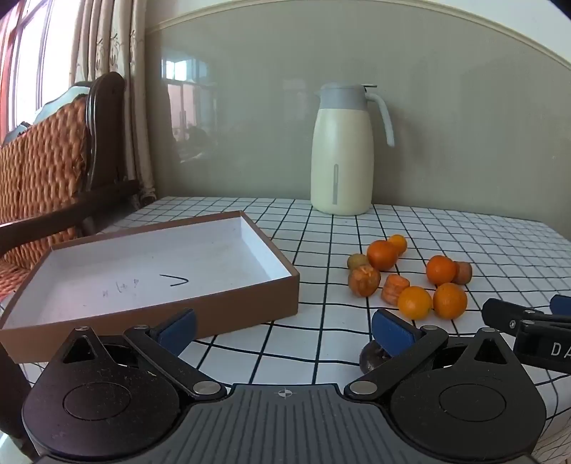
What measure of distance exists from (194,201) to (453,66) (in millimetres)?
762

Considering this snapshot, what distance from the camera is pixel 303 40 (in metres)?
0.51

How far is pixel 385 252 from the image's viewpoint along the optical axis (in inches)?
12.68

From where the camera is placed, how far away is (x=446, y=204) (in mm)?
600

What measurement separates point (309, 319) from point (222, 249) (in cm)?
19.5

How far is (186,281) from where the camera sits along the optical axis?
315 millimetres

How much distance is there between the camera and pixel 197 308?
8.42 inches

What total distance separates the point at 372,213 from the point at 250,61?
1.594 ft

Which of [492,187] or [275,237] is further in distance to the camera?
[492,187]

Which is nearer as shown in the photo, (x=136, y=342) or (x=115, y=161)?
(x=136, y=342)

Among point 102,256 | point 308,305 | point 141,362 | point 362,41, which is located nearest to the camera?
point 141,362

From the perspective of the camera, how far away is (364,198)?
1.737ft

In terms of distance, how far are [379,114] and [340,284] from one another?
463 mm

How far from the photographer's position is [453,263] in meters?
0.28

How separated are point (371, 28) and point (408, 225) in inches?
19.48

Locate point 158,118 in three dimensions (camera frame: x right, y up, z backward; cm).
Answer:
(-37.0, 37.7, -65.5)

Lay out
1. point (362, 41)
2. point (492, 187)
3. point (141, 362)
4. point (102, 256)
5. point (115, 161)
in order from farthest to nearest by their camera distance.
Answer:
point (115, 161) → point (492, 187) → point (362, 41) → point (102, 256) → point (141, 362)

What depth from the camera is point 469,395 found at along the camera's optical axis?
4.8 cm

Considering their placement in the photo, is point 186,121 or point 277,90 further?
point 186,121

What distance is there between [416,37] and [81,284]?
0.85 metres

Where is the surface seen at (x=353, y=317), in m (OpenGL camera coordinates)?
(0.069, -0.071, -0.255)

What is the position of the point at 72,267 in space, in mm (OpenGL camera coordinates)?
(-339, -33, -324)

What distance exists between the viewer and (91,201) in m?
0.50
